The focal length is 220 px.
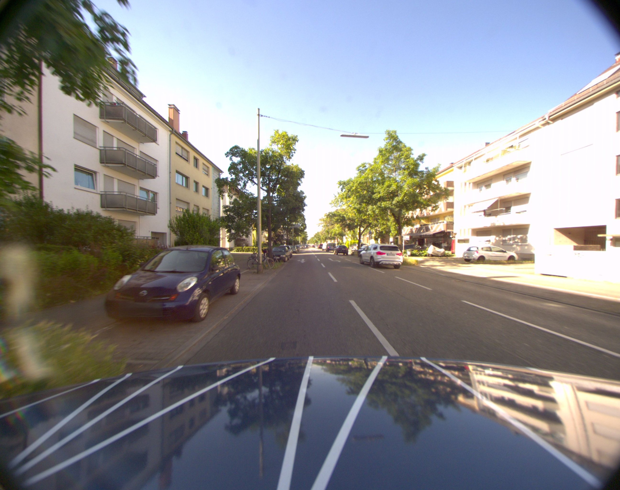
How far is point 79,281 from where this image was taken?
5.75 m

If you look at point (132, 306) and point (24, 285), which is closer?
point (132, 306)

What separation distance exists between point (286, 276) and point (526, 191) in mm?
22185

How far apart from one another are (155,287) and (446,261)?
25177mm

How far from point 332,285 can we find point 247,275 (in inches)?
204

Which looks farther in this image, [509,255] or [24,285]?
[509,255]

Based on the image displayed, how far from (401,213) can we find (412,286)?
9.31 metres

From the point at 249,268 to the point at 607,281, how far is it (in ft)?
55.2

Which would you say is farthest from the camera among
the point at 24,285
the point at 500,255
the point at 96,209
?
the point at 500,255

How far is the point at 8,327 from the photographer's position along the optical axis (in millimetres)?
4220

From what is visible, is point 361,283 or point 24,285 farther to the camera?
point 361,283

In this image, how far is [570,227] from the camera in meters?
16.1

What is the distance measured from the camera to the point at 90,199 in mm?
12912

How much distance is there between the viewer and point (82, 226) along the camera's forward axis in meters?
9.09

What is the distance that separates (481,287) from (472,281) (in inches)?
59.7

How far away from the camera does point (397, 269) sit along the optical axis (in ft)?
45.9

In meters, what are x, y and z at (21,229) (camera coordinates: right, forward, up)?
(-11.39, 8.54, 0.69)

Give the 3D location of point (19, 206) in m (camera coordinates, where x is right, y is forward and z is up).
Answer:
(-11.45, 8.56, 1.61)

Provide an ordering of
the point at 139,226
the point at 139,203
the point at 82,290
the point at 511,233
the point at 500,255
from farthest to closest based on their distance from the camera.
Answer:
the point at 511,233
the point at 500,255
the point at 139,226
the point at 139,203
the point at 82,290

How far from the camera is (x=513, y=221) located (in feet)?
62.7

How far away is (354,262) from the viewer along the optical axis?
20.7 meters

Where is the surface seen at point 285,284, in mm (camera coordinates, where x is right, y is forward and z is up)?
(-1113, 9393, -1582)

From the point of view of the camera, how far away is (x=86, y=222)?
31.2 feet
